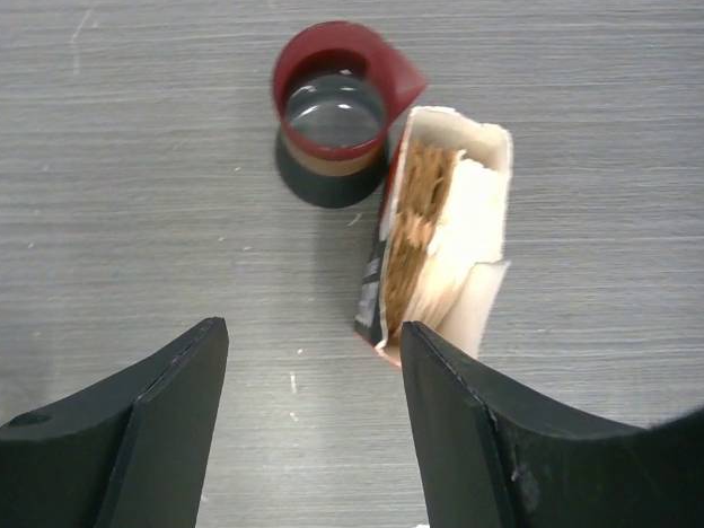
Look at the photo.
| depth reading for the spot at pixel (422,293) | 262 millimetres |
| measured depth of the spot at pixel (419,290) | 262 millimetres |
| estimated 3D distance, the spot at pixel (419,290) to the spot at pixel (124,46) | 318 millimetres |
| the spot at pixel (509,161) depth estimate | 262 millimetres |
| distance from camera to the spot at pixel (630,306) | 401 millimetres |
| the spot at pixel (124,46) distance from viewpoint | 387 millimetres |
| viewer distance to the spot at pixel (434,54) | 404 millimetres |
